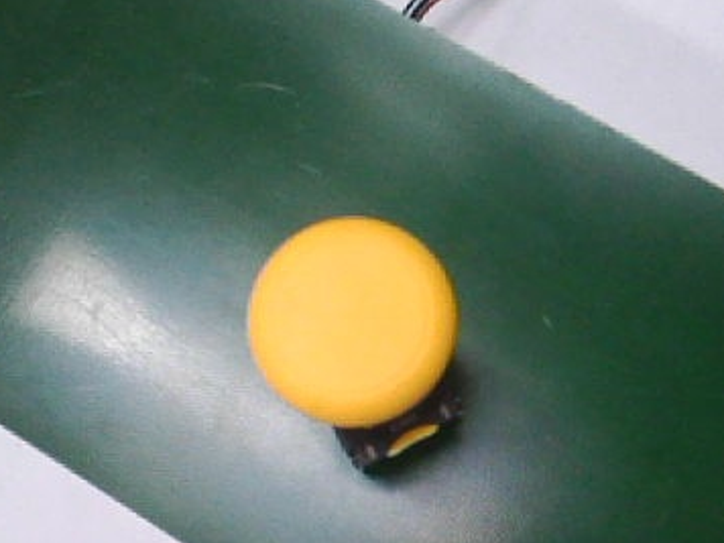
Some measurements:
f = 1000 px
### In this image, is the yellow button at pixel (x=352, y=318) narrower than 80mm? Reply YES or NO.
YES.

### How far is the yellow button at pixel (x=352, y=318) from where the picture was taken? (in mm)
About 175mm.

